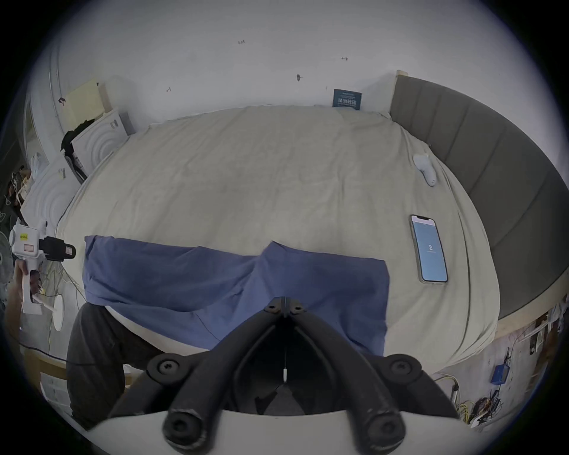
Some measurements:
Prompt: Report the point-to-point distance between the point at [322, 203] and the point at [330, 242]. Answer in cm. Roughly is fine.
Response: I get 9 centimeters.

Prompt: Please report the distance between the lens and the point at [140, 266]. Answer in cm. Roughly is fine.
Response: Close to 24 centimeters.

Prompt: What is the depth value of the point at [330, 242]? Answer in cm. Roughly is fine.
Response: Close to 26 centimeters.

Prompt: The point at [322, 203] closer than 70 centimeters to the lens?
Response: yes

